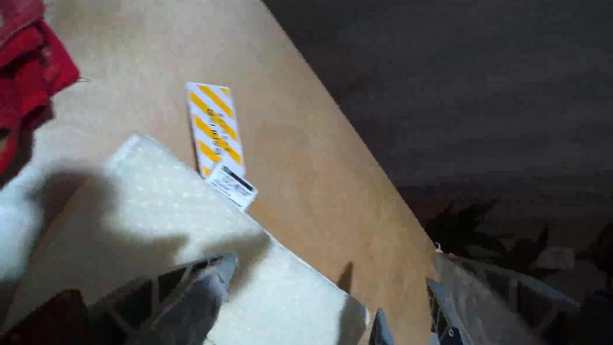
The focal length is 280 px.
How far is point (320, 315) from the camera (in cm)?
27.2
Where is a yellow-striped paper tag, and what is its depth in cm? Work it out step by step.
Position in the image: (217, 140)
Opposite edges: (192, 133), (237, 125)
Size in pixels = sqrt((237 - 192)^2 + (133 - 125)^2) = 46 px
True size ≈ 3.5 cm
Distance from the camera = focal length * true size / size in pixels = 280 * 3.5 / 46 = 21.3 cm
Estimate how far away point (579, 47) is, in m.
0.563
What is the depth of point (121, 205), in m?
0.149
